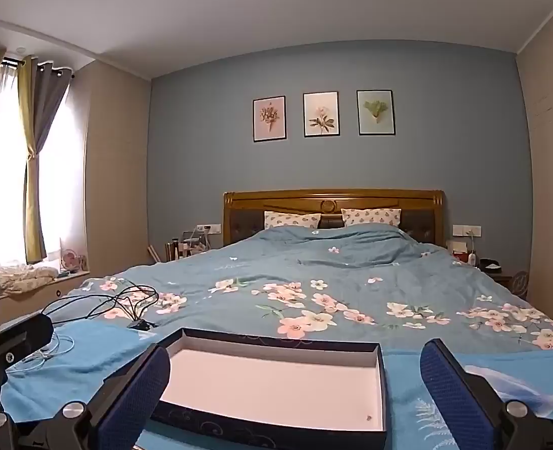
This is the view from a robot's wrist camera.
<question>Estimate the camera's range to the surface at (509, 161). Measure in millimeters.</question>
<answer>1973</answer>
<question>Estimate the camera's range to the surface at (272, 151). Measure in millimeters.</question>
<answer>2581</answer>
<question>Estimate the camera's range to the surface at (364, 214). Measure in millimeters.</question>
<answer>2148</answer>
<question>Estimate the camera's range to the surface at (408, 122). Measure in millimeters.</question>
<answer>2231</answer>
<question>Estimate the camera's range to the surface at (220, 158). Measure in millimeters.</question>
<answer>2737</answer>
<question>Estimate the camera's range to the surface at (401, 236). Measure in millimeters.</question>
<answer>1945</answer>
